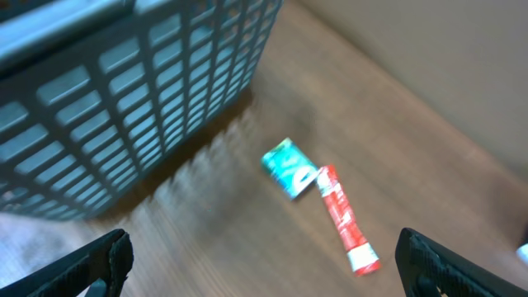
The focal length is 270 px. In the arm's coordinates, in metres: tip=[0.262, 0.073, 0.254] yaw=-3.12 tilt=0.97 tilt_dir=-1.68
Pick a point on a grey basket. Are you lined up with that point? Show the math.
Grey basket: at (120, 78)
Spot straight below the gripper: (221, 279)
Offset right in the image ≈ -0.087 m
Offset up in the image ≈ 0.106 m
Image right, in the arm's axes = (cos(yaw), sin(yaw)) = (cos(-3.12), sin(-3.12)) = (-1.000, -0.022)
Image up, in the arm's axes = (-sin(yaw), cos(yaw)) = (0.022, -1.000)
Move = offset right * image right + offset up * image up = -0.087 * (-1.000, -0.022) + 0.106 * (0.022, -1.000) = (0.089, -0.104) m
Target = tip + move = (0.262, 0.073) + (0.089, -0.104) = (0.351, -0.031) m
Distance to move = sqrt(0.089^2 + (-0.104)^2) = 0.137 m
Lined up (within 0.02 m)? 0.137 >= 0.02, so no
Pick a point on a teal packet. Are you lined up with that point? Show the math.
Teal packet: at (286, 164)
Spot straight below the gripper: (221, 279)
Offset right in the image ≈ 0.079 m
Offset up in the image ≈ 0.148 m
Image right, in the arm's axes = (cos(yaw), sin(yaw)) = (cos(-3.12), sin(-3.12)) = (-1.000, -0.022)
Image up, in the arm's axes = (-sin(yaw), cos(yaw)) = (0.022, -1.000)
Move = offset right * image right + offset up * image up = 0.079 * (-1.000, -0.022) + 0.148 * (0.022, -1.000) = (-0.076, -0.150) m
Target = tip + move = (0.262, 0.073) + (-0.076, -0.150) = (0.186, -0.077) m
Distance to move = sqrt((-0.076)^2 + (-0.150)^2) = 0.168 m
Lined up (within 0.02 m)? 0.168 >= 0.02, so no
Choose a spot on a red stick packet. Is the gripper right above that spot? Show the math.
Red stick packet: at (361, 255)
Spot straight below the gripper: (221, 279)
Offset right in the image ≈ 0.187 m
Offset up in the image ≈ 0.031 m
Image right, in the arm's axes = (cos(yaw), sin(yaw)) = (cos(-3.12), sin(-3.12)) = (-1.000, -0.022)
Image up, in the arm's axes = (-sin(yaw), cos(yaw)) = (0.022, -1.000)
Move = offset right * image right + offset up * image up = 0.187 * (-1.000, -0.022) + 0.031 * (0.022, -1.000) = (-0.186, -0.035) m
Target = tip + move = (0.262, 0.073) + (-0.186, -0.035) = (0.076, 0.038) m
Distance to move = sqrt((-0.186)^2 + (-0.035)^2) = 0.189 m
Lined up (within 0.02 m)? 0.189 >= 0.02, so no
